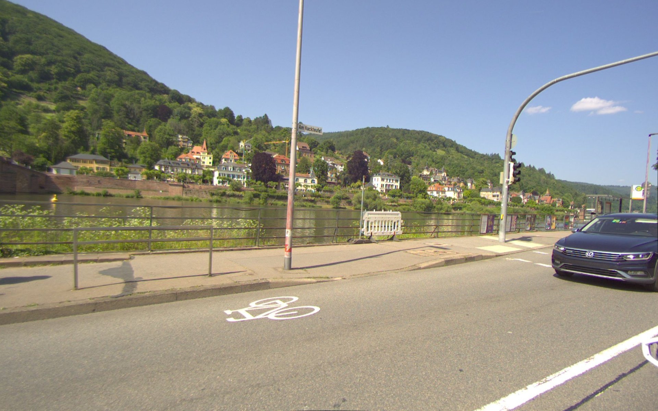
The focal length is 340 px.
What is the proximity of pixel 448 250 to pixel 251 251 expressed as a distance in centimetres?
575

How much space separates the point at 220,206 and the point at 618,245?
8989mm

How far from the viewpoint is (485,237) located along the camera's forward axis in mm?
14461

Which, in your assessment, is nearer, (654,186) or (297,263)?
(297,263)

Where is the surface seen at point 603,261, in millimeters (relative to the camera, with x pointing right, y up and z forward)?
(5629, -1065, 6987)

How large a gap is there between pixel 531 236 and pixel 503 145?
499 cm

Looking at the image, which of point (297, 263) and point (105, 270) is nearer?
point (105, 270)

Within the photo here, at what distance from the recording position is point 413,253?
930 cm

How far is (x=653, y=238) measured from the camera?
6.97m

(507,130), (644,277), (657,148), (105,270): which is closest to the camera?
(105,270)

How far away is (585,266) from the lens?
23.3 feet

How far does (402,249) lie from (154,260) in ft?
21.2

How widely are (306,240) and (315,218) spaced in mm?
753

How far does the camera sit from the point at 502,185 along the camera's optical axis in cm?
1428

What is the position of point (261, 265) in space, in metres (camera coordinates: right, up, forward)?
(-1.50, -1.17, 7.19)

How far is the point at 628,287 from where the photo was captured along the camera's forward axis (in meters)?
6.69

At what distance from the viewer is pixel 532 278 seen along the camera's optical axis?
7.16 m

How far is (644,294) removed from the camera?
20.1ft

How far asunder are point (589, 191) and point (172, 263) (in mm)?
26999

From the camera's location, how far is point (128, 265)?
6710mm

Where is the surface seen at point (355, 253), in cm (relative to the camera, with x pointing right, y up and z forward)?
(64, -120, 917)

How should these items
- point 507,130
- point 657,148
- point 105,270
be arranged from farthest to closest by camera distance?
point 657,148
point 507,130
point 105,270

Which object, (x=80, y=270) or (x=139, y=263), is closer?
(x=80, y=270)
